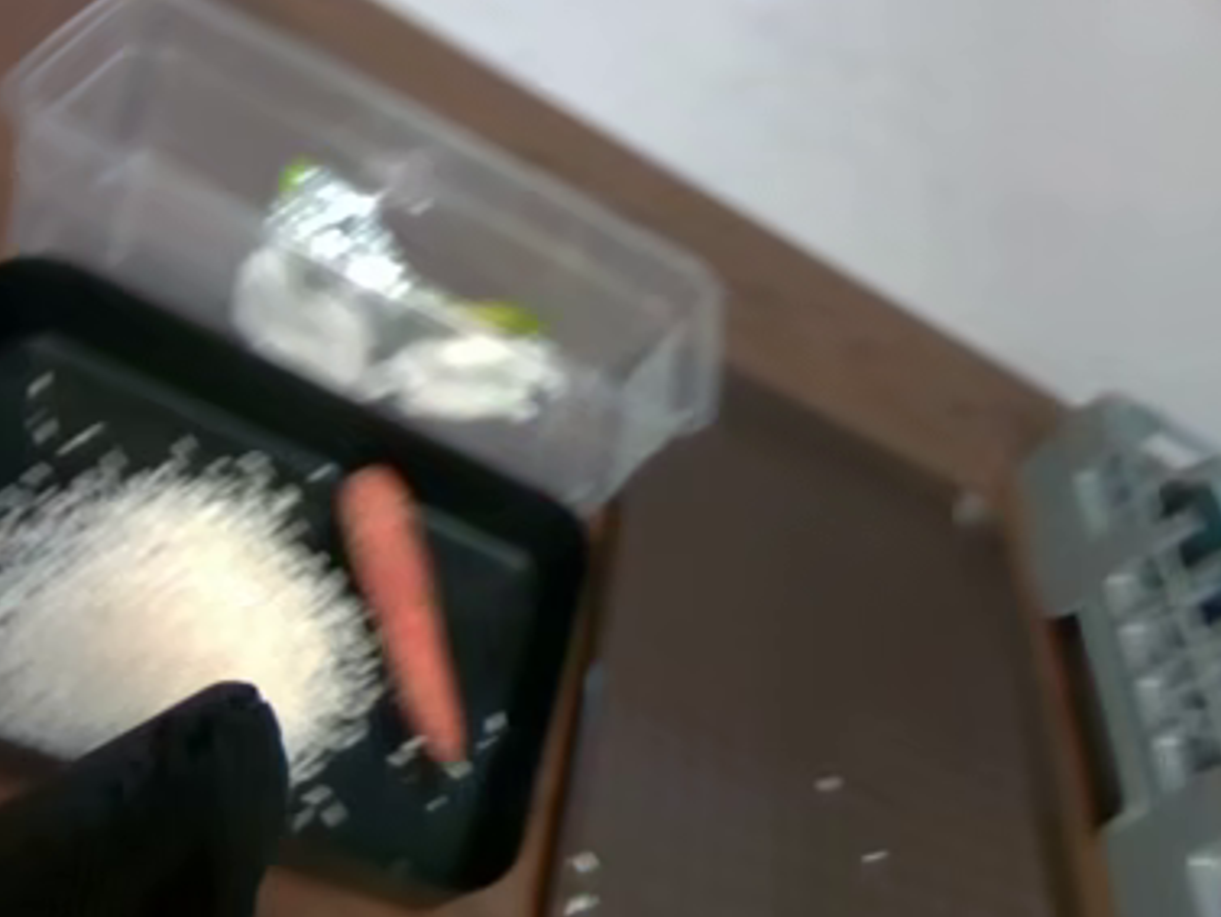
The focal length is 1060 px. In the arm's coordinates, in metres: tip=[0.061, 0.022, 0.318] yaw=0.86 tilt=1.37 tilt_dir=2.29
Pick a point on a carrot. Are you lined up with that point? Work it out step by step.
Carrot: at (390, 555)
Spot straight below the gripper: below the picture
Gap right in the picture ~ 0.021 m
Gap up in the picture ~ 0.236 m
Picture right, in the arm's axes = (cos(yaw), sin(yaw)) = (cos(0.86), sin(0.86)) = (0.652, 0.758)
Picture up, in the arm's axes = (-sin(yaw), cos(yaw)) = (-0.758, 0.652)
Move = gap right * picture right + gap up * picture up = 0.021 * (0.652, 0.758) + 0.236 * (-0.758, 0.652) = (-0.165, 0.170) m
Target = tip + move = (0.061, 0.022) + (-0.165, 0.170) = (-0.104, 0.192) m
Distance to move = sqrt((-0.165)**2 + 0.170**2) = 0.237 m
Lined up (within 0.02 m)? 0.237 >= 0.02, so no
